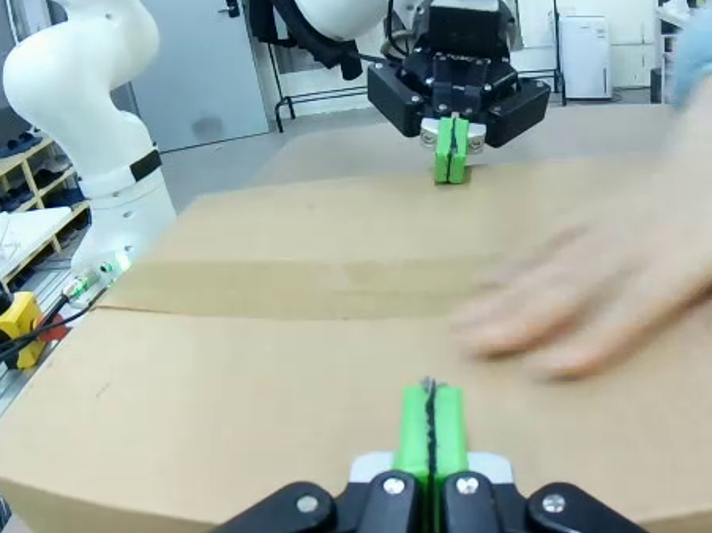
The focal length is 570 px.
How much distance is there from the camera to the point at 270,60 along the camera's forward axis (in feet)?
12.959

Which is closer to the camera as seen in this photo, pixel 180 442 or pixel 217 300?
pixel 180 442

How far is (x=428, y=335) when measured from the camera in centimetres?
20.7

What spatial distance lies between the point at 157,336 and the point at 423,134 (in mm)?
201

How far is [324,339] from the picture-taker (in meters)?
0.216

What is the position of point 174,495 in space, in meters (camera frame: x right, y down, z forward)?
(-0.057, 0.070, 0.158)

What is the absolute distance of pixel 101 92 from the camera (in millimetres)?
603

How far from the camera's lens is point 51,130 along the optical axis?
0.592 meters

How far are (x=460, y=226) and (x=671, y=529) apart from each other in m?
0.186

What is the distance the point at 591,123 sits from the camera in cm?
66.9

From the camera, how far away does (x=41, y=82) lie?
536 mm

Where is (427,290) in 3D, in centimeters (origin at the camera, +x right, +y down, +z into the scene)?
(3.0, 1.0, 23.4)

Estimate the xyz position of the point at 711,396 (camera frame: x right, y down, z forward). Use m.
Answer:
(0.111, 0.042, 0.149)

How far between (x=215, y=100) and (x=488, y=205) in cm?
400.4

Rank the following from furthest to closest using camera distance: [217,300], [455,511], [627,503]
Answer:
[217,300]
[627,503]
[455,511]

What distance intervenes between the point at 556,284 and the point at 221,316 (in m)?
0.141

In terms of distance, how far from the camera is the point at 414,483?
10.6 cm

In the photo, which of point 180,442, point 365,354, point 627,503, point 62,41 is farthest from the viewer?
point 62,41

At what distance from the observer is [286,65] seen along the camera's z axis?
400.5 centimetres

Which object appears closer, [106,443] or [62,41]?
[106,443]

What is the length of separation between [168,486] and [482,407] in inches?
4.00

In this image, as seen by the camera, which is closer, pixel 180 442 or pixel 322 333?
pixel 180 442

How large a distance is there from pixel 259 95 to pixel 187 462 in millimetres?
4006
